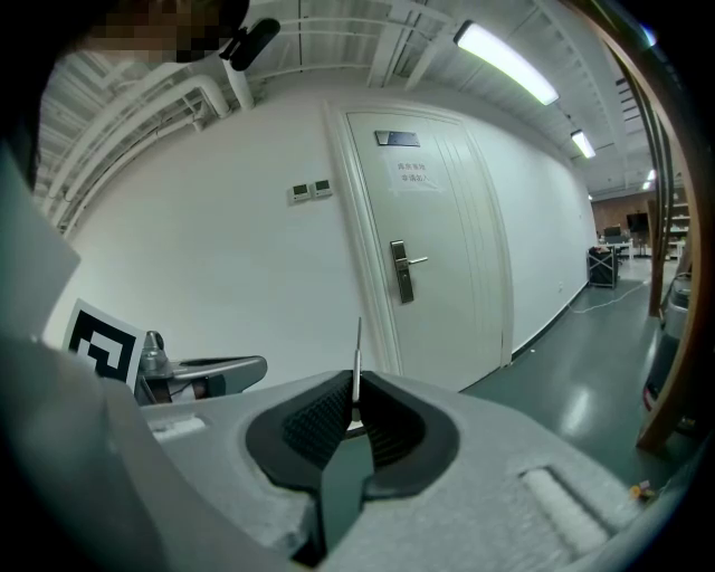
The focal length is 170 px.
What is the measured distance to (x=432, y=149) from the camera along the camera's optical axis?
2.785 ft

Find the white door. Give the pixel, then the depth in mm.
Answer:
(436, 245), 897 mm

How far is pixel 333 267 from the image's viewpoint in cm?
80.8

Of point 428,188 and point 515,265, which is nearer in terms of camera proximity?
point 428,188

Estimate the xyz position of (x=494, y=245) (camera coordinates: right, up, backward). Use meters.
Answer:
(0.934, 0.284, -0.967)

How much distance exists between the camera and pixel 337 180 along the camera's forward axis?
77.3 centimetres

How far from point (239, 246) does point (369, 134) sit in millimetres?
936

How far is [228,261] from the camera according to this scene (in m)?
0.713

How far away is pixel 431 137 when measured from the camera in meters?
0.842

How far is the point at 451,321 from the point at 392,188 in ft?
2.785

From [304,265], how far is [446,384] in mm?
1180

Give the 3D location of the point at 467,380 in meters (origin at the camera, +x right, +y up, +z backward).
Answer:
(0.802, -0.692, -1.027)

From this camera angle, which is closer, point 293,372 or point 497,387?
point 293,372

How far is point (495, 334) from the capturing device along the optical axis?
40.68 inches

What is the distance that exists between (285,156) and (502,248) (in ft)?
4.849

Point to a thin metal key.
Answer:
[358, 353]

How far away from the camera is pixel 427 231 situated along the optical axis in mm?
882

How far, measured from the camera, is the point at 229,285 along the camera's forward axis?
72.3 centimetres

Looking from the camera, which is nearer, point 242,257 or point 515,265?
point 242,257
